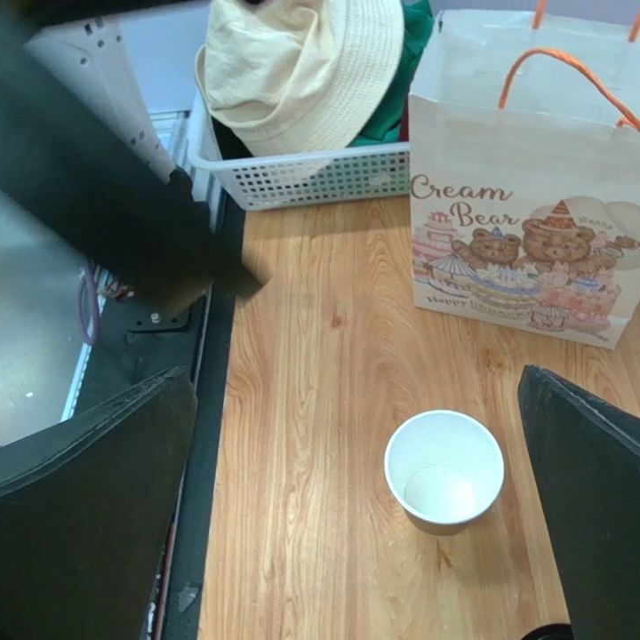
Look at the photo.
If someone said the camera shows the cup on the gripper's right, would you agree or disagree? Answer: agree
Suppose two grippers wait at opposite side edges of the image. Which one, right or left, has the longer reach to the cup? Answer: left
